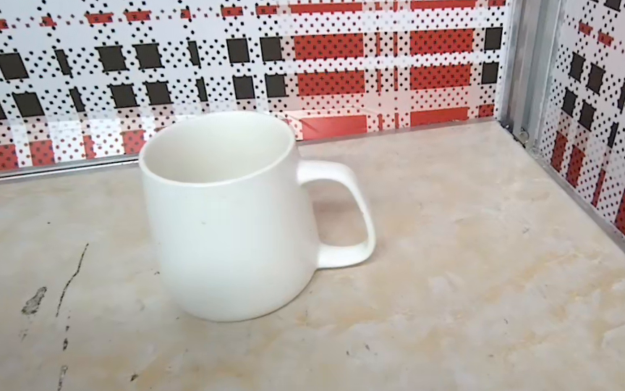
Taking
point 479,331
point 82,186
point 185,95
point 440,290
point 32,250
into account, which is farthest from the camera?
point 185,95

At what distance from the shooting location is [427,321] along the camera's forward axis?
0.902 ft

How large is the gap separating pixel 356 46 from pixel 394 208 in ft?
0.621

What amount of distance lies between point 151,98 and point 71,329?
255mm

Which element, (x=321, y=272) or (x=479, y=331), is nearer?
(x=479, y=331)

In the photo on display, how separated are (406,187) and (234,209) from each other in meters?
0.178

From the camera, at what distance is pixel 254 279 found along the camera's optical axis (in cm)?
27.4

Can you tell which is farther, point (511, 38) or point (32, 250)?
point (511, 38)

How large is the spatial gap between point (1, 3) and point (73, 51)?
0.056 metres

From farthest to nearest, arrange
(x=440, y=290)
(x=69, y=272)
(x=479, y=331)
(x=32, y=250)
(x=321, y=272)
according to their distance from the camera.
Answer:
(x=32, y=250)
(x=69, y=272)
(x=321, y=272)
(x=440, y=290)
(x=479, y=331)

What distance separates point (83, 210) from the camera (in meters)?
0.405

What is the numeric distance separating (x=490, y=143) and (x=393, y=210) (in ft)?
0.458

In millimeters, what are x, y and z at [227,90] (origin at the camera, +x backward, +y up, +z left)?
(-505, 95, 77)

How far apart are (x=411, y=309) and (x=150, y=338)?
149mm

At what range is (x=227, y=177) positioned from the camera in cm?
31.5

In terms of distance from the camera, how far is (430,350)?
25.9 centimetres

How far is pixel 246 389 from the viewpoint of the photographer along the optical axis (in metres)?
0.256

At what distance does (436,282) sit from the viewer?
0.298 m

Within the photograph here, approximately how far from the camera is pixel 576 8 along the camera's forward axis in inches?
16.53

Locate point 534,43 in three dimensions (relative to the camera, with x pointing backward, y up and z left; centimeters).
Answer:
(-45.6, 14.2, -22.3)

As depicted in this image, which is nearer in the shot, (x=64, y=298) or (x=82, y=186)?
(x=64, y=298)

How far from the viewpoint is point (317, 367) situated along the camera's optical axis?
26.0 centimetres

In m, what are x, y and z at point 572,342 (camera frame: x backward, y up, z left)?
(-0.248, -0.078, -0.146)
